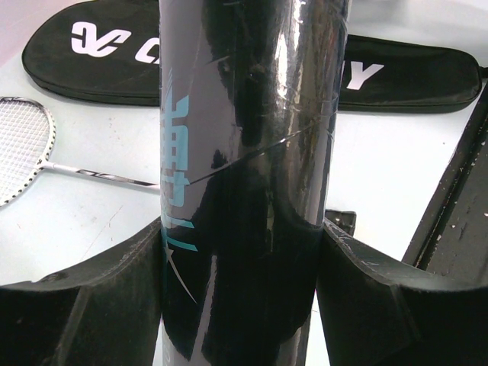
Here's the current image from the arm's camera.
the black tube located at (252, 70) separation from fingertips (m): 0.081
